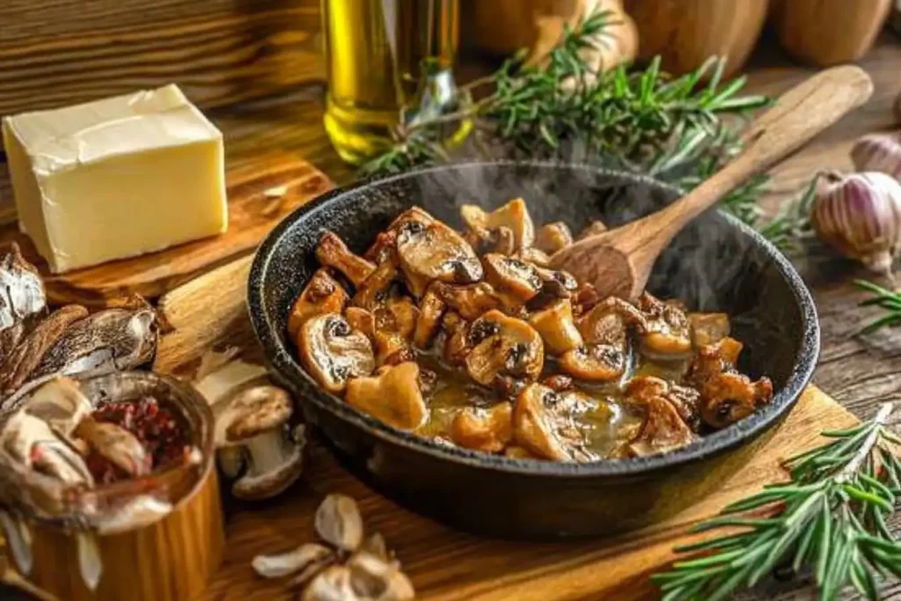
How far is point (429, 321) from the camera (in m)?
1.007
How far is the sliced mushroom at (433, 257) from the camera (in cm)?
101.6
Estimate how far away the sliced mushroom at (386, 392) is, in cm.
95.9
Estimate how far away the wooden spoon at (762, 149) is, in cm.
105.1
